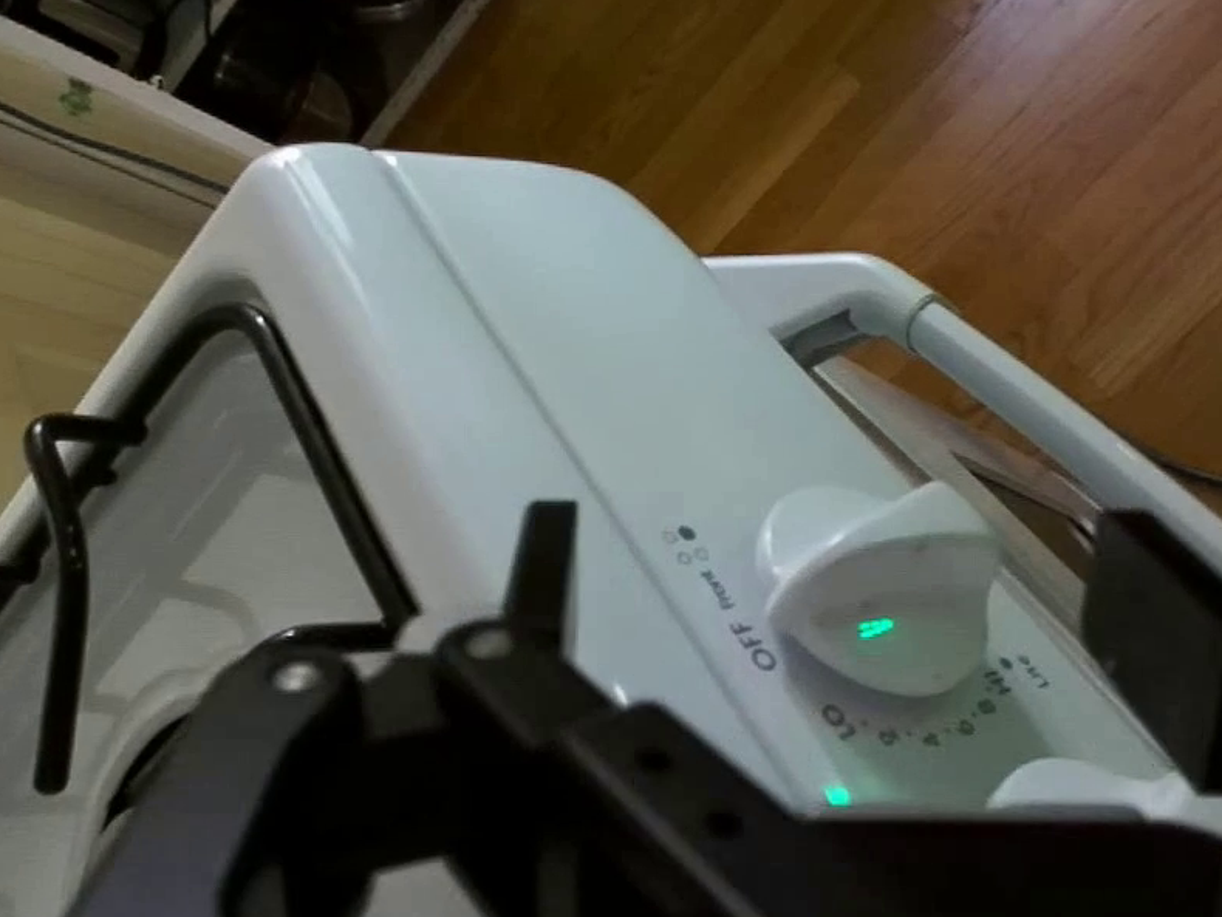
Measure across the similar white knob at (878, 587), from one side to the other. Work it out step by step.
Actual size ≈ 3.6 cm
Opposite edges: (878, 500), (878, 688)
Apparent size = 688 - 500 = 188 px
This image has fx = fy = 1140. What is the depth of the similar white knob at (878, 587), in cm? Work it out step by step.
Distance = focal length · actual size / apparent size = 1140 · 3.6 / 188 = 21.8 cm
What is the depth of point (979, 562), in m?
0.228
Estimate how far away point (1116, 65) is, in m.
1.131
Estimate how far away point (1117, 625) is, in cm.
15.3
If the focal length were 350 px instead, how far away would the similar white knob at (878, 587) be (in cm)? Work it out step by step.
Distance = focal length · actual size / apparent size = 350 · 3.6 / 188 = 6.7 cm
